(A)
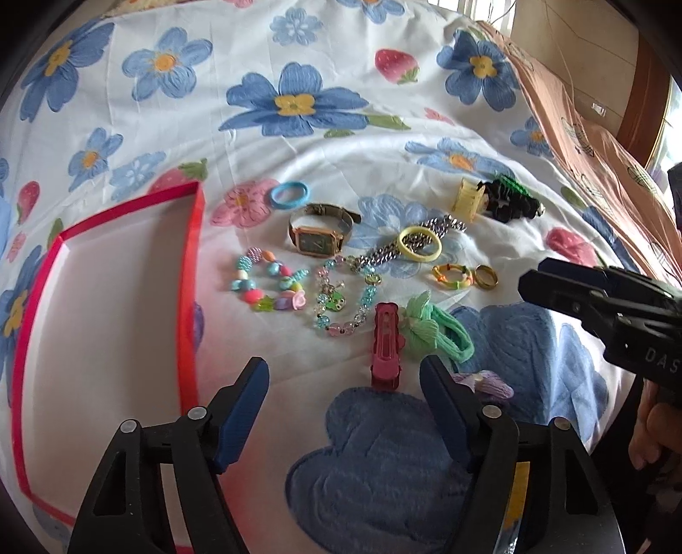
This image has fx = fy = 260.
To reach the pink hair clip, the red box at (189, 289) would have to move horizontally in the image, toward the right.
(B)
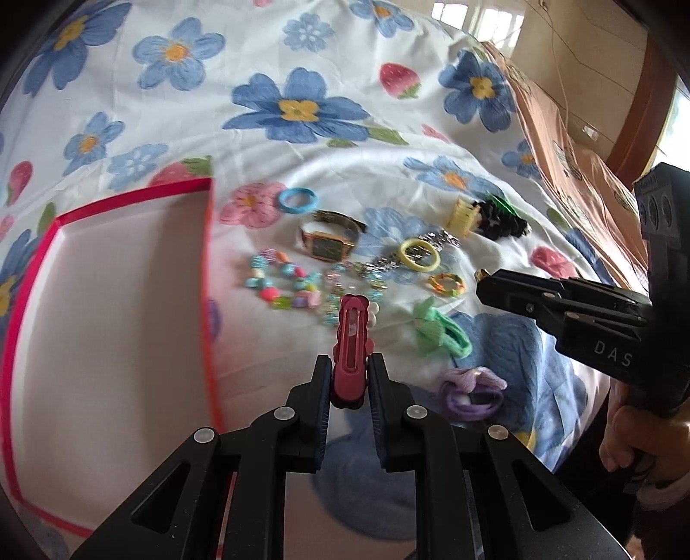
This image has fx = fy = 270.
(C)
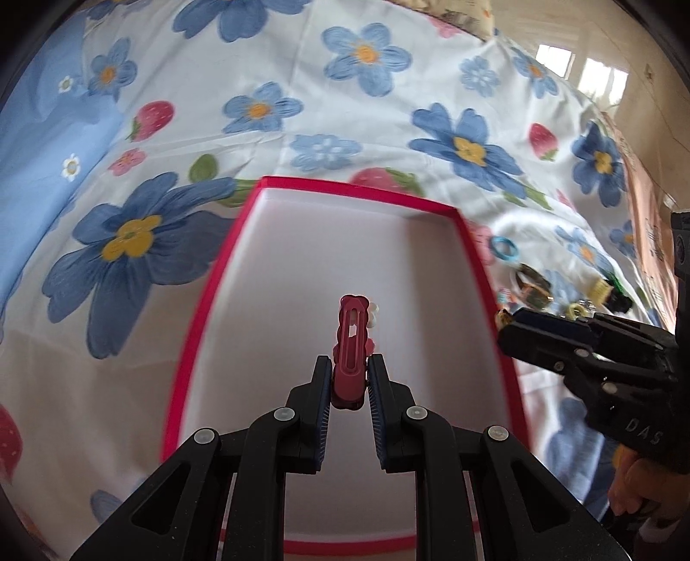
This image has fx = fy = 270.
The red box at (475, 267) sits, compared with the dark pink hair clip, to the right in the photo.
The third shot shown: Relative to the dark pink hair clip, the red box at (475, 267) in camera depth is farther.
